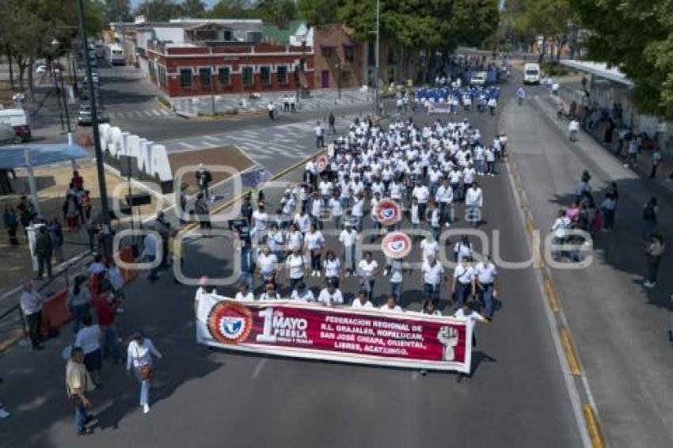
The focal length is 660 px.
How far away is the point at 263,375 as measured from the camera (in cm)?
1259

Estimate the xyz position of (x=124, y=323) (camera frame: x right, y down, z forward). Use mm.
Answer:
(-4885, 2292, 15133)

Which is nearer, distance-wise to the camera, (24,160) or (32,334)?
(32,334)

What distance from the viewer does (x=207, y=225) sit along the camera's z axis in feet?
73.9

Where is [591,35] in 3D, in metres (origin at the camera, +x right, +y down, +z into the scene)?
(7.86, -5.81, 20.19)

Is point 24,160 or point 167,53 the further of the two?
point 167,53

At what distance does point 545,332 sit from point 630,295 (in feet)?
11.9

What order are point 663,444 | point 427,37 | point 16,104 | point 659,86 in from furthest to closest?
1. point 427,37
2. point 16,104
3. point 659,86
4. point 663,444

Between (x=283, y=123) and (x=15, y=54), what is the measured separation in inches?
1030

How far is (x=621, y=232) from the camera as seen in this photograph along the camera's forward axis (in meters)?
21.8

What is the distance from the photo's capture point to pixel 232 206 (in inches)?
1014

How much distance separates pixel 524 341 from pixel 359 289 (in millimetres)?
4484

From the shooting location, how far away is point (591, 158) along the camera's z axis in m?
34.6

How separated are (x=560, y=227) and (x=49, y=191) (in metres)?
20.9

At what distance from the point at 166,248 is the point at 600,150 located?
2757 cm

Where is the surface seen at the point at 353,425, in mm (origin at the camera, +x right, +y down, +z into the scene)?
(281, 3328, 10836)

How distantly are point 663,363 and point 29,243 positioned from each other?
655 inches

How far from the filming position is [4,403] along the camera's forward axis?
1174cm

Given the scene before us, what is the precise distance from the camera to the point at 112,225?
74.5 ft

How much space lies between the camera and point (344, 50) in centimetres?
7188

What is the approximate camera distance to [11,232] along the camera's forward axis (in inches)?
817

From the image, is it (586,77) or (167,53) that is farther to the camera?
(586,77)

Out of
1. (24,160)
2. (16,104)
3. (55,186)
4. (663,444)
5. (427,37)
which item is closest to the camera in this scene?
(663,444)
